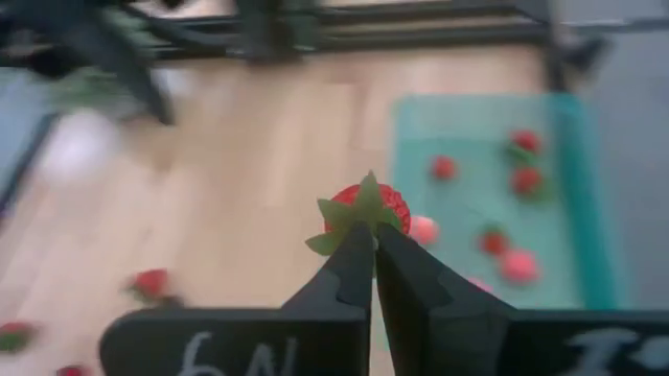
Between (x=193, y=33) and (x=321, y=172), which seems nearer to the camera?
(x=321, y=172)

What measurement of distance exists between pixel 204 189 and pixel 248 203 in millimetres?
65

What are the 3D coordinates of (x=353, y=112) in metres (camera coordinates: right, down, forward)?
(0.029, -0.098, 0.442)

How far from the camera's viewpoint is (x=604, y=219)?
0.297m

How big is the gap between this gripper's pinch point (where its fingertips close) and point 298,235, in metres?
0.282

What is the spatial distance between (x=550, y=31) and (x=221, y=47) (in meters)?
0.452

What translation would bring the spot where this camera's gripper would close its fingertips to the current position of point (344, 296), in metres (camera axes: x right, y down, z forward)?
(-0.008, 0.001, -0.048)

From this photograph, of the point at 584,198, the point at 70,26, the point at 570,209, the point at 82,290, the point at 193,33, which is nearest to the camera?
the point at 70,26

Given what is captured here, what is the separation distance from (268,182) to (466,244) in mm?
238

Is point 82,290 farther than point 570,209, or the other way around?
point 82,290

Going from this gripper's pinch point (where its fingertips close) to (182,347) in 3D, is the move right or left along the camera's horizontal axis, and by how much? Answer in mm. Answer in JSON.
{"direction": "left", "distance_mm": 26}

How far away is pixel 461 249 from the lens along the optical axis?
1.144ft

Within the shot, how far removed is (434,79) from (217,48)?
1.062 ft

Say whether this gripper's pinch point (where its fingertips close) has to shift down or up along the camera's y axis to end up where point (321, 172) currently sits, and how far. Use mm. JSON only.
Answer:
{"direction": "up", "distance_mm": 37}

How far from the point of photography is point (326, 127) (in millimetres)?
439

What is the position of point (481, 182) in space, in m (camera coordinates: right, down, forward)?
(0.166, -0.006, 0.375)

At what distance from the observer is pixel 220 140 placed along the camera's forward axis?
458 mm

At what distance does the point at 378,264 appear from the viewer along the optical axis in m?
0.088

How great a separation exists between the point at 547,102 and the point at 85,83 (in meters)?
0.558

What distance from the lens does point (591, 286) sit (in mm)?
301

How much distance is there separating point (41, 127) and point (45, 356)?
0.346 meters

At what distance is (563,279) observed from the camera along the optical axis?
0.321 metres

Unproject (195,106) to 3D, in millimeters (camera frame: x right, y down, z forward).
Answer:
(-197, -119, 491)

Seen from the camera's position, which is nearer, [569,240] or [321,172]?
[569,240]

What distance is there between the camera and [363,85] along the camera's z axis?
0.459m

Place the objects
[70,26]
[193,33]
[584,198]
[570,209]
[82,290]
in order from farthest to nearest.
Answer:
[193,33] → [82,290] → [570,209] → [584,198] → [70,26]

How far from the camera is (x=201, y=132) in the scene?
46.9cm
